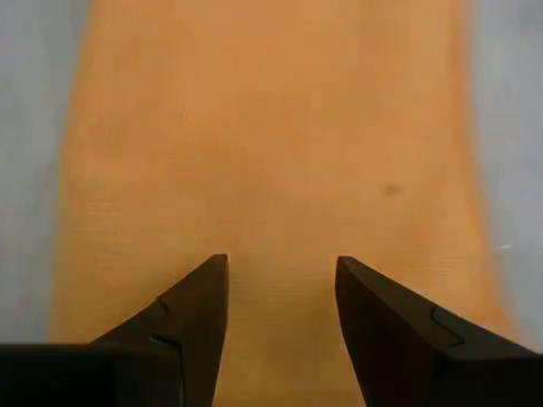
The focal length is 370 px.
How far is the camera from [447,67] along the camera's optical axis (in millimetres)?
174

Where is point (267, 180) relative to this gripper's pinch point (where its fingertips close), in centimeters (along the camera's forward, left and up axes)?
(2.6, 0.6, 2.8)

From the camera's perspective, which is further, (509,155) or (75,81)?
(509,155)

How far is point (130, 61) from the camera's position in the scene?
0.433ft

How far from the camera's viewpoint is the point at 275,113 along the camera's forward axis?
5.63 inches

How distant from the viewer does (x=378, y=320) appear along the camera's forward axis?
0.080 m

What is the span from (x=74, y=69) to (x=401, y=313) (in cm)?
12.9

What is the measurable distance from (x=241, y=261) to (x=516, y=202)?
0.131 m

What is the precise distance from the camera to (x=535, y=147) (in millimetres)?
184

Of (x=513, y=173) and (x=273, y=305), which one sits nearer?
(x=273, y=305)

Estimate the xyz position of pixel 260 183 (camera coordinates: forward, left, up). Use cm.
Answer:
(13.5, 0.4, 0.7)

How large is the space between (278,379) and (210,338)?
0.053 metres

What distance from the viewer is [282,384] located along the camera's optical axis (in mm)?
120

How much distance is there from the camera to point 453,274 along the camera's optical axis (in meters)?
0.149

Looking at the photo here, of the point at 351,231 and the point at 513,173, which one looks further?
the point at 513,173

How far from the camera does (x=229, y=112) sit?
0.138 meters

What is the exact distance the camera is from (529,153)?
182 millimetres

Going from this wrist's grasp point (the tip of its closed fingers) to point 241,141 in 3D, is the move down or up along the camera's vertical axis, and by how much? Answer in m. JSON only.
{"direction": "up", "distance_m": 0.042}

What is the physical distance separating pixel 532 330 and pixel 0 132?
0.216m

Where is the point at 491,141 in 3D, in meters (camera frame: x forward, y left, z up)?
(0.177, -0.102, 0.029)

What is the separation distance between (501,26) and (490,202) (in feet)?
0.331

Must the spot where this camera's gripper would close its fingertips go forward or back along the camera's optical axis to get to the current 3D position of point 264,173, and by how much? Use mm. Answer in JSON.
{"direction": "forward", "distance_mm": 27}

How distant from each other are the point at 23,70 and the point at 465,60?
18.9cm

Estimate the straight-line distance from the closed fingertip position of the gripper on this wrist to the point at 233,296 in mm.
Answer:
25

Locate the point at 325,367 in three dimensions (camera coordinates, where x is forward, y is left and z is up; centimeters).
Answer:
(12.6, -1.8, -5.6)
